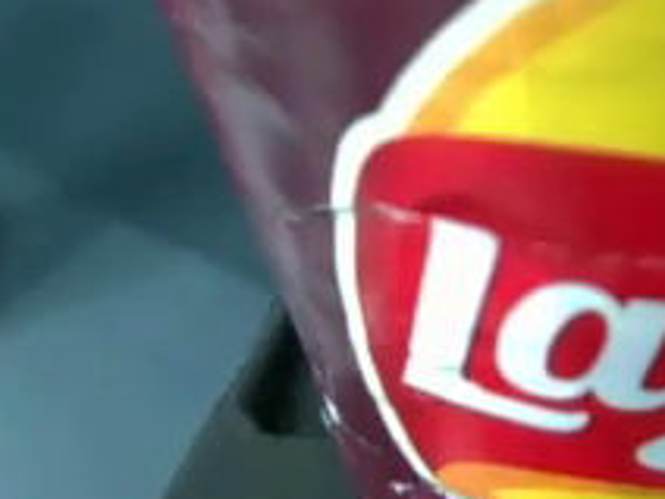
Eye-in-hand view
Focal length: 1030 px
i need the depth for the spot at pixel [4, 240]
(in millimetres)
476 millimetres
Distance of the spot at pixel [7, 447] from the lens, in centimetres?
40 centimetres
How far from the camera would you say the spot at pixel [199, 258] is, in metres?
0.44 metres
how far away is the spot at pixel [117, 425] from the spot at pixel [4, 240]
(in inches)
5 inches
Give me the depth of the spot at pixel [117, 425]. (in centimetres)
40 centimetres
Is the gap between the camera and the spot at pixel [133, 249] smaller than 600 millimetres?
yes
